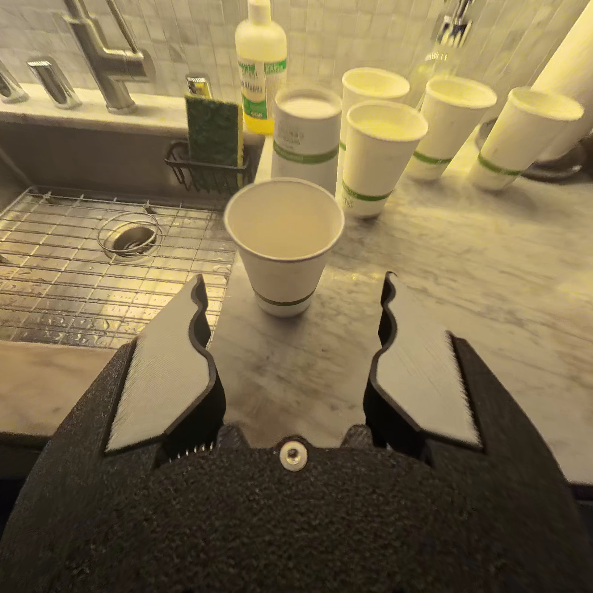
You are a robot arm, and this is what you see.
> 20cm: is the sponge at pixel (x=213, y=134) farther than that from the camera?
yes
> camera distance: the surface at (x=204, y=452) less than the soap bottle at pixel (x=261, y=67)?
yes
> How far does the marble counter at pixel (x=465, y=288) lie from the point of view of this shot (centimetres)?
29.5cm from the camera.
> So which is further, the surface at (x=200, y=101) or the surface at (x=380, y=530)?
My answer is the surface at (x=200, y=101).
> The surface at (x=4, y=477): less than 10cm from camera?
no
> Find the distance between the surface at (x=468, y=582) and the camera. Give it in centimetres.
The surface at (x=468, y=582) sits about 3.7cm away.
